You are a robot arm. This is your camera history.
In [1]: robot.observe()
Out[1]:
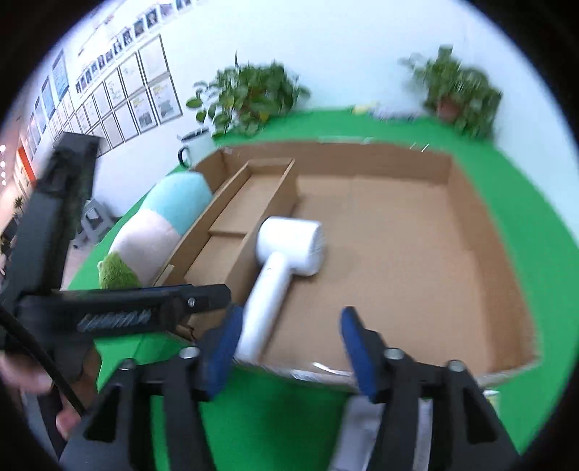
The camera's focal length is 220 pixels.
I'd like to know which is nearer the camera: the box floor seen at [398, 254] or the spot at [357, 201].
The box floor seen at [398, 254] is the nearer one.
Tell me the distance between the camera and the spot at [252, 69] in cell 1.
That's 72.9 cm.
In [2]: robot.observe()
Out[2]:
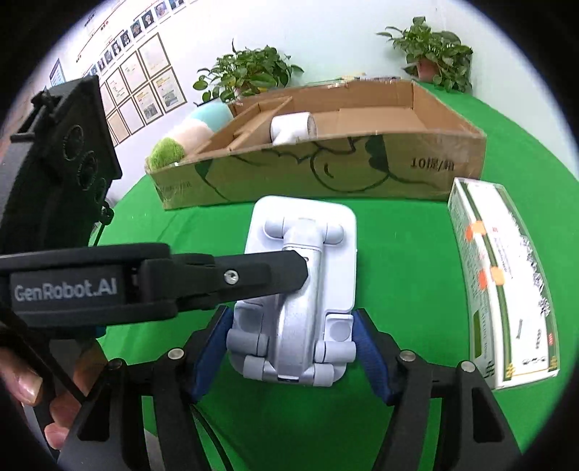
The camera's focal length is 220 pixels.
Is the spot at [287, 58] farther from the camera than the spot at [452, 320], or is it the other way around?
The spot at [287, 58] sits farther back.
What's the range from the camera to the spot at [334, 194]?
21.4 cm from the camera.
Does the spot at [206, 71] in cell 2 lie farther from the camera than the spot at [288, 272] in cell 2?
yes
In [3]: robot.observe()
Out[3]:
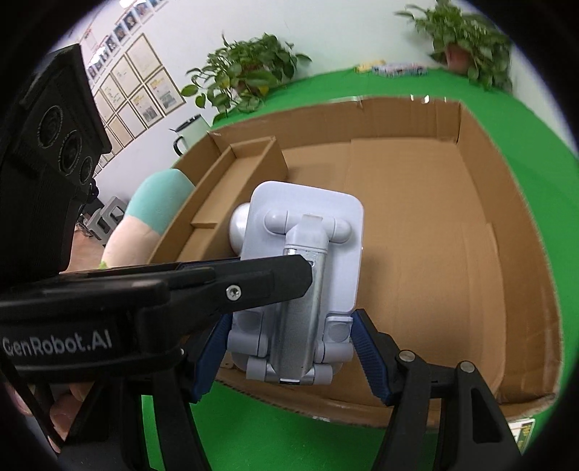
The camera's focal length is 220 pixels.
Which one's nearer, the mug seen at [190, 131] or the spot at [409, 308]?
The spot at [409, 308] is nearer.
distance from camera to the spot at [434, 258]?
Looks like 16.2 cm.
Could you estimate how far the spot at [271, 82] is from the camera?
It's about 62.5 cm away.
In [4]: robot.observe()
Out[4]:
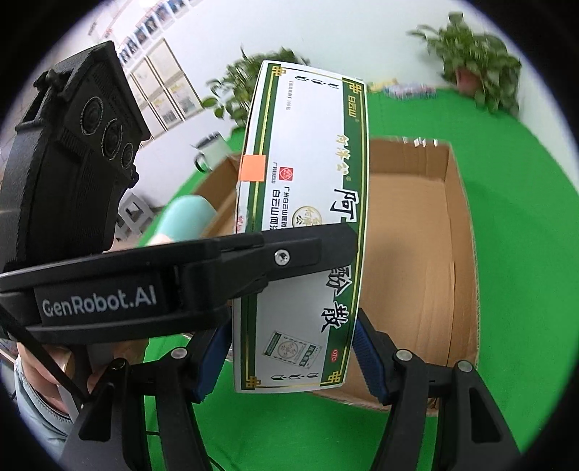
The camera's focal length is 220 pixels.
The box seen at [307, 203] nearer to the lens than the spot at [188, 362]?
no
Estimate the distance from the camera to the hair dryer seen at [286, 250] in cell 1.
I'd say 21.7 cm.
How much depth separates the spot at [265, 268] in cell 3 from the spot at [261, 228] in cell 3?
It's 3.5 cm farther away.
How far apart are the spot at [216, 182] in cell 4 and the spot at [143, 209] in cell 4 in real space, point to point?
The distance is about 248.3 cm.
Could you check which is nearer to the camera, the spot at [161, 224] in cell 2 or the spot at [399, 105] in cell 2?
The spot at [161, 224] in cell 2, it seems.
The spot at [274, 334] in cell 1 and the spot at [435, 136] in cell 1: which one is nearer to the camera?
The spot at [274, 334] in cell 1.
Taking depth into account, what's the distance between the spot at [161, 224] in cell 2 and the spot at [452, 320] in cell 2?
roughly 34.5 cm
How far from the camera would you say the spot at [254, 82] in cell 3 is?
The spot at [254, 82] in cell 3 sits about 62.8 cm away.
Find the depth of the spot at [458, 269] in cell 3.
Depth: 14.8 cm.
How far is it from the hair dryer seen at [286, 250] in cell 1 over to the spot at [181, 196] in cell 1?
13.4 cm
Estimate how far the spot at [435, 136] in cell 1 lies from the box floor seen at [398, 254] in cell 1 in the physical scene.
It comes to 59.7 cm.
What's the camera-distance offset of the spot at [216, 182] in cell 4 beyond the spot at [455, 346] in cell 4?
27.2 cm, approximately.
